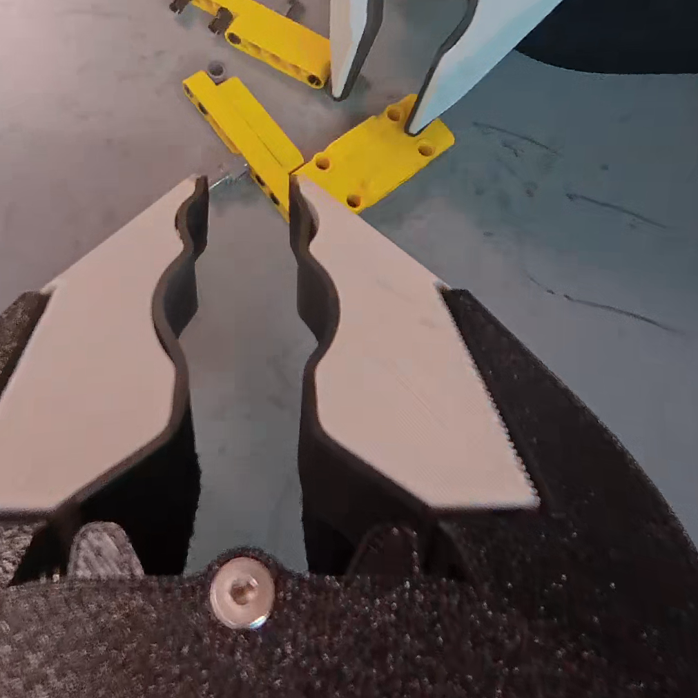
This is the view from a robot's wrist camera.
Pixel (395,505) vs the small grey pin at (215,71), which is nearer the lens?
Answer:
Pixel (395,505).
Work out which of pixel (384,72) and pixel (179,355) is closer to the camera.
Answer:
Pixel (179,355).
How far does the camera sit from pixel (11,2)?
Answer:
Approximately 16.0 cm.
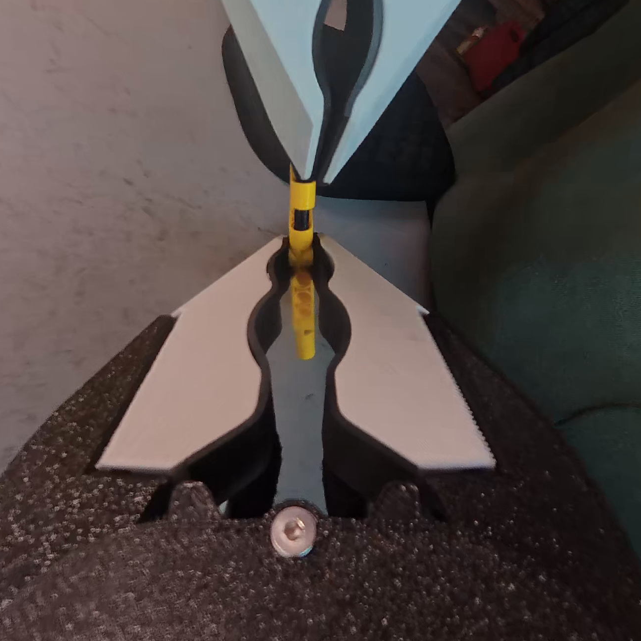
The grey tabletop at (35,111) vs pixel (427,427), which is nearer the lens?
Answer:
Pixel (427,427).
Work out which of the yellow perforated beam at (303,318) and pixel (374,219) is closer to the camera.
Answer:
The yellow perforated beam at (303,318).
How far does the camera sit from pixel (462,370)?
Answer:
Approximately 8.4 cm.
